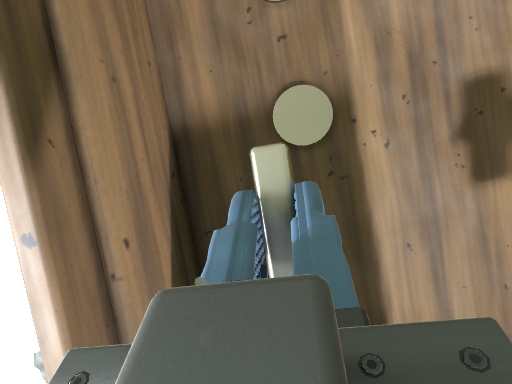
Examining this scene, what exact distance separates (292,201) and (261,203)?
14 millimetres

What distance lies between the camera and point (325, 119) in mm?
273

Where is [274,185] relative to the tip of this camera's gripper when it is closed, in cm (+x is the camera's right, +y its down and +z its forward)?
(-0.3, -1.2, -0.9)

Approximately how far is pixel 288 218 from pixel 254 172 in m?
0.026

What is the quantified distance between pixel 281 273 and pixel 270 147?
0.058 metres

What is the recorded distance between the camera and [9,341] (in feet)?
3.434

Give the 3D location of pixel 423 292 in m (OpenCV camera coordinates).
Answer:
(0.142, 0.085, 0.278)

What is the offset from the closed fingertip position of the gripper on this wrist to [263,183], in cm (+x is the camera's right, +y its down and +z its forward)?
(-0.8, -1.3, -0.9)

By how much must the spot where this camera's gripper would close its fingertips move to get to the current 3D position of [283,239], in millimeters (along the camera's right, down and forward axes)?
(2, 13, -7)

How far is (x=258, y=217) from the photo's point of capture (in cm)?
14.9

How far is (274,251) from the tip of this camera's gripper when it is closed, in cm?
2.0

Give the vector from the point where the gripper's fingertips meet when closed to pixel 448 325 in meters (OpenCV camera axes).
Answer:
(0.027, 0.017, -0.093)

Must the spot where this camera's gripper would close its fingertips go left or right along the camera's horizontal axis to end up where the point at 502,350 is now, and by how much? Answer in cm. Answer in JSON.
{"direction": "right", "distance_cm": 3.3}

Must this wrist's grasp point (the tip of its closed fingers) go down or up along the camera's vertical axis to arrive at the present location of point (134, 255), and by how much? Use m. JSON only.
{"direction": "down", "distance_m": 0.030}

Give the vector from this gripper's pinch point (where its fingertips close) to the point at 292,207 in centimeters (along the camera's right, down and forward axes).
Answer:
(0.5, -0.2, -0.9)

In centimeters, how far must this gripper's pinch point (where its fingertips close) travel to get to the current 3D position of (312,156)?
13.4

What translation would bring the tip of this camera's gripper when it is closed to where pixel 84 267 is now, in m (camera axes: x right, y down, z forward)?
(-0.104, 0.032, 0.020)

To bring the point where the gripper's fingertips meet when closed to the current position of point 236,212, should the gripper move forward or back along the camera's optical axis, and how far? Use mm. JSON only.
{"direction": "back", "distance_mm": 22}

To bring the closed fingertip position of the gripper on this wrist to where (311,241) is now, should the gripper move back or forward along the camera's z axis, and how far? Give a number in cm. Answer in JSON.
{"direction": "back", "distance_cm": 4.8}

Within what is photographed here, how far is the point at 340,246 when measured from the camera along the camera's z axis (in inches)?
4.17
